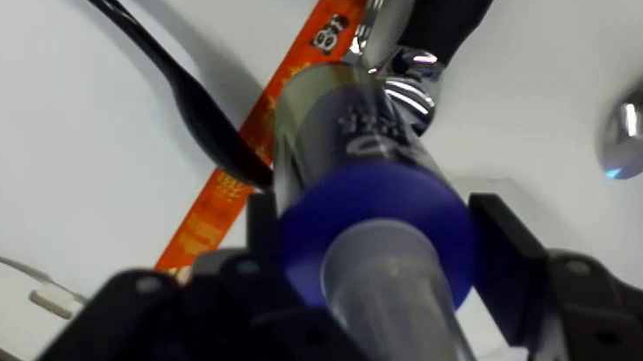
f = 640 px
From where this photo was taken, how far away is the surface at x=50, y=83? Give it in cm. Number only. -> 37.0
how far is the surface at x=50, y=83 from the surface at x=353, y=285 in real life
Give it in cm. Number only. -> 29.5
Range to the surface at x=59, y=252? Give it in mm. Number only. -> 409
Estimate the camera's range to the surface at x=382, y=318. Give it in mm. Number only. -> 130
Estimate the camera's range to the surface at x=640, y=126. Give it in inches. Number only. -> 14.5
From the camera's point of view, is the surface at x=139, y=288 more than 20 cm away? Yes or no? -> No
